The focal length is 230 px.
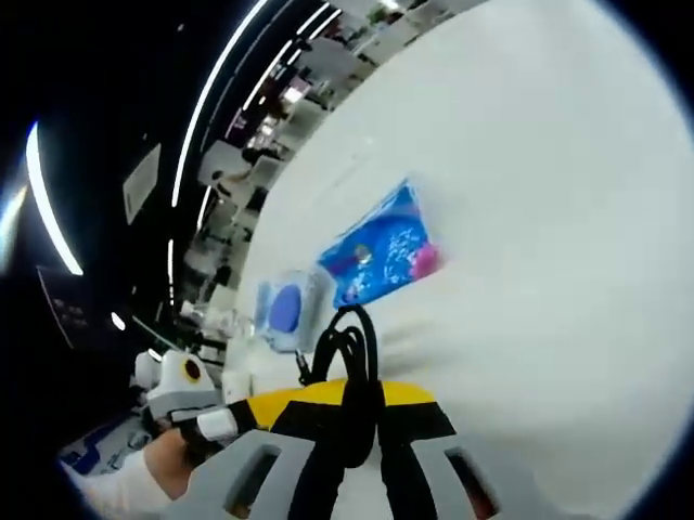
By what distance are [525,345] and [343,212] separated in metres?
0.289

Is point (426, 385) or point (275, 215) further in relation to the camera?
point (275, 215)

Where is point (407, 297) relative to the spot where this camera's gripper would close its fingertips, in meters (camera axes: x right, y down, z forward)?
(0.029, -0.034, 0.057)

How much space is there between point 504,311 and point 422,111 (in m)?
0.300

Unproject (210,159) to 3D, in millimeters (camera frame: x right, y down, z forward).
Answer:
(-3083, -2326, 3640)

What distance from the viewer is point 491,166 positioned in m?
0.156

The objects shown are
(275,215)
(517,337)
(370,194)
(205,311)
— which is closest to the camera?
(517,337)

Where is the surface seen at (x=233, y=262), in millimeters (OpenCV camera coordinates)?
(-2766, -184, 4545)

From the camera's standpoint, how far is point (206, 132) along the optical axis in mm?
3279

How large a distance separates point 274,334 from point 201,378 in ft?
0.586

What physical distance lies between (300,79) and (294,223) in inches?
126.80

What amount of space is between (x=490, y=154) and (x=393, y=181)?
0.126 meters

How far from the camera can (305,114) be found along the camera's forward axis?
1898mm

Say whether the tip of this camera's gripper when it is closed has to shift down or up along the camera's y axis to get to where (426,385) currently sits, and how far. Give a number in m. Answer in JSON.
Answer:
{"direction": "down", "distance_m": 0.024}

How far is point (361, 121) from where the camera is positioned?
17.40 inches

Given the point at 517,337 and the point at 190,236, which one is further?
the point at 190,236

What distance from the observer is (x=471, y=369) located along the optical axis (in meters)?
0.121

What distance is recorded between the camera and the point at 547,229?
10.9 cm

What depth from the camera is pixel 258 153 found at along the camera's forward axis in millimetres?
2479

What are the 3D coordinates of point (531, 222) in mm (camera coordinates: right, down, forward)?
(116, -32, 119)

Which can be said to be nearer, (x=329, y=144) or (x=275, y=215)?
(x=329, y=144)

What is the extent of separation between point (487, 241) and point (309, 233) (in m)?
0.320

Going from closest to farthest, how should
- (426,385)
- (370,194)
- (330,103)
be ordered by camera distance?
1. (426,385)
2. (370,194)
3. (330,103)

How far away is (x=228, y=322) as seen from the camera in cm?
43.4

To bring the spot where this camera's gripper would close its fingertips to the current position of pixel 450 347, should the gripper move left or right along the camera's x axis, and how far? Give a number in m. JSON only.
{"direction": "right", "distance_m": 0.050}

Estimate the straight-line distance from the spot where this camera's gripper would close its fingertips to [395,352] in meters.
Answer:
0.049

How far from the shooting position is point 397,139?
291 mm
